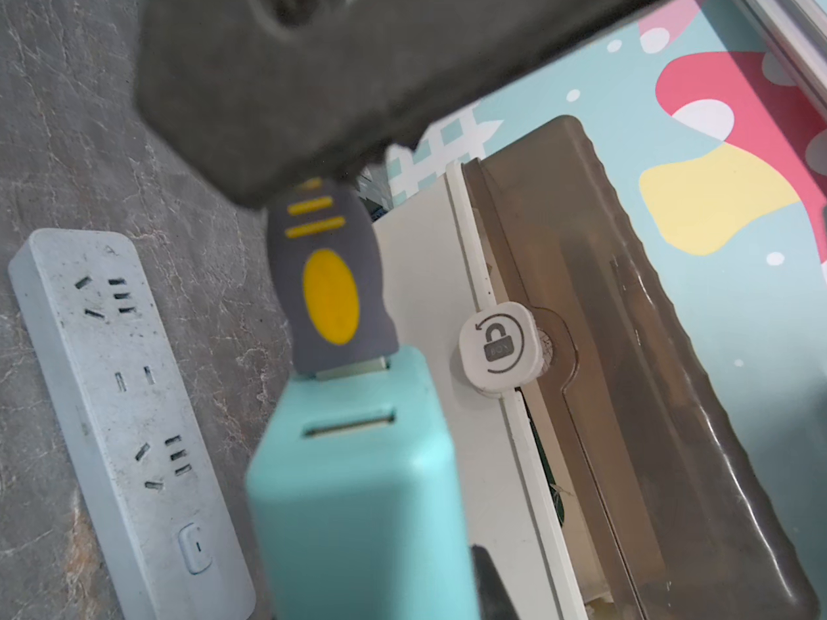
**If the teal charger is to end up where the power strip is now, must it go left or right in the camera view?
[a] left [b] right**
[a] left

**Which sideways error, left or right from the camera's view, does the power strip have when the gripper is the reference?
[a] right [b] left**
[b] left

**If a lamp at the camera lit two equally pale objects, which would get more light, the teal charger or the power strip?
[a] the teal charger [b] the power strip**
[a] the teal charger

